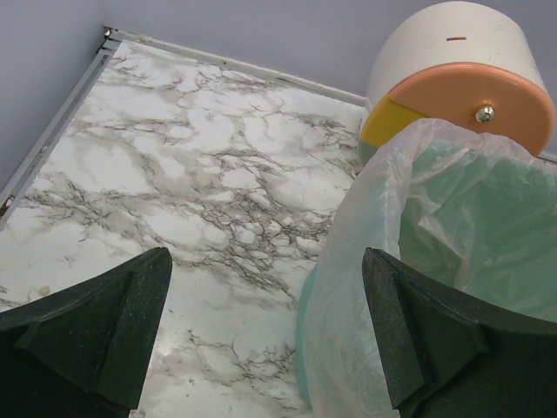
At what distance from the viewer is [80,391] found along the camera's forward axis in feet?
0.268

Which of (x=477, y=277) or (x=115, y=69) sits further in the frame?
(x=115, y=69)

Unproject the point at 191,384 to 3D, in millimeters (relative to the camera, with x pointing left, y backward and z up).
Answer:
(99, -371, -187)

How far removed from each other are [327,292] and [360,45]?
1.757 feet

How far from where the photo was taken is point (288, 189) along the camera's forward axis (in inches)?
21.15

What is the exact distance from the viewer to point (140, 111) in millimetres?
544

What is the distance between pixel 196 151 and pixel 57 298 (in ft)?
1.517

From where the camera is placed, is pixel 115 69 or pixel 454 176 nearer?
pixel 454 176

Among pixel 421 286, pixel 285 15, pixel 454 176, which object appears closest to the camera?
pixel 421 286

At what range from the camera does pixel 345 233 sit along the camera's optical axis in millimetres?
246

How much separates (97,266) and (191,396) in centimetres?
18.8

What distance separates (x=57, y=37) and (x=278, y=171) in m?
0.393

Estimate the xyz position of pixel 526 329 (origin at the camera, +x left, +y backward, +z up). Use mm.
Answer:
(-44, -60, -21)

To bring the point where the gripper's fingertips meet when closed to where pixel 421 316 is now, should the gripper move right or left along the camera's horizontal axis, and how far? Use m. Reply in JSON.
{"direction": "right", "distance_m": 0.043}

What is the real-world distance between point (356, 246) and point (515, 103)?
314 mm

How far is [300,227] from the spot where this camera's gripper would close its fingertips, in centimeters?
35.9

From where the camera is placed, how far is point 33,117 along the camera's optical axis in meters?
0.490

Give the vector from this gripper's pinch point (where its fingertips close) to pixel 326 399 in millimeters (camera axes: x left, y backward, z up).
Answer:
(-39, -92, -114)

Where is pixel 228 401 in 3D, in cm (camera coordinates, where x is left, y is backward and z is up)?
(5.8, -37.1, -20.7)

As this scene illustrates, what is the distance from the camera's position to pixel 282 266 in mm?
468

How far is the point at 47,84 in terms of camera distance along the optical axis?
50.9cm

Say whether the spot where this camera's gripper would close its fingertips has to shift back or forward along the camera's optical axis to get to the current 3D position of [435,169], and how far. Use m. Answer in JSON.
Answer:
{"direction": "forward", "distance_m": 0.126}

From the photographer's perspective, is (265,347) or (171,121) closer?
(265,347)

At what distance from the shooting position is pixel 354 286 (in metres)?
0.214

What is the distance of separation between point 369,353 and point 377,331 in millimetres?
60

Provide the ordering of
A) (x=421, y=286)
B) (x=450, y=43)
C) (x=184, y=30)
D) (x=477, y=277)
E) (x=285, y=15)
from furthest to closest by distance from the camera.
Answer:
(x=184, y=30) → (x=285, y=15) → (x=450, y=43) → (x=477, y=277) → (x=421, y=286)

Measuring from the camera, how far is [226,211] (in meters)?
0.491
